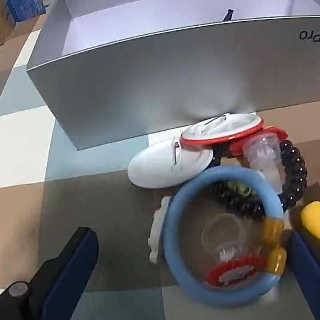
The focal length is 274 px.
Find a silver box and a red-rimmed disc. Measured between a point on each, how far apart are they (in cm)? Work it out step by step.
Silver box: at (192, 72), depth ≈ 12.3 cm
Red-rimmed disc: at (221, 128), depth ≈ 13.1 cm
Difference across the image ≈ 2.9 cm
Depth difference = 13.1 − 12.3 = 0.8 cm
Total distance = √(difference across the image² + depth difference²) = √(2.9² + 0.8²) = 3.0 cm
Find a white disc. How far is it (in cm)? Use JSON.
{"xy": [165, 165], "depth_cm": 13.0}
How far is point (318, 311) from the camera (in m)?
0.073
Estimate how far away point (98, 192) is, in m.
0.135
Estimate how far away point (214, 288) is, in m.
0.103
